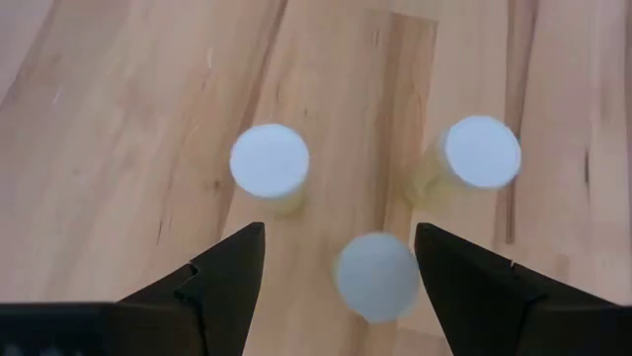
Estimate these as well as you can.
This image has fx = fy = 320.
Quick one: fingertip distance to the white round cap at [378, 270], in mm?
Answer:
Around 17 mm, I'd say.
